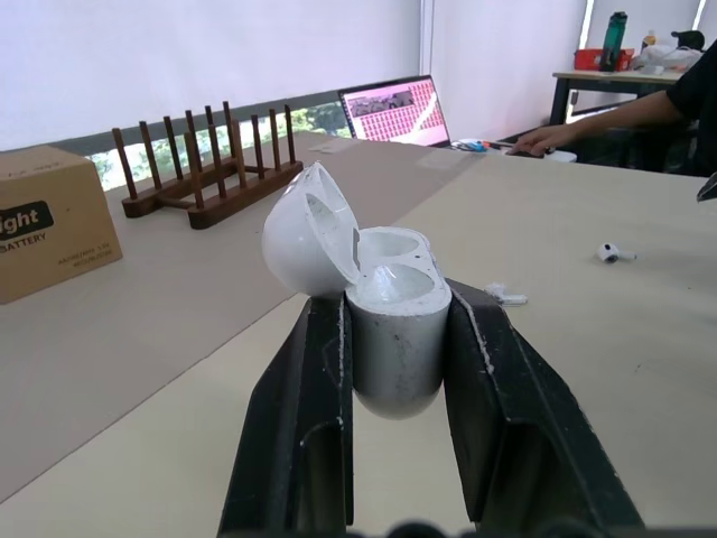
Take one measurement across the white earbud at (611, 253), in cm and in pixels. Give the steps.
Real span ≈ 3.2 cm
Edge pixels: (597, 253), (634, 253)
Span in the image = 634 - 597 = 37 px
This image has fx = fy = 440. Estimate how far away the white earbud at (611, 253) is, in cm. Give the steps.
Distance from the camera = focal length · real span / span in the image = 440 · 3.2 / 37 = 38.1 cm
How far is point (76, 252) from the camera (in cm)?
34.1
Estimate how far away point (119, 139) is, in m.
0.454
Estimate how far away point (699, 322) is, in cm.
28.2
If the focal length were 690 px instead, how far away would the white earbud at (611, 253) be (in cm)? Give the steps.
Distance from the camera = focal length · real span / span in the image = 690 · 3.2 / 37 = 59.7 cm
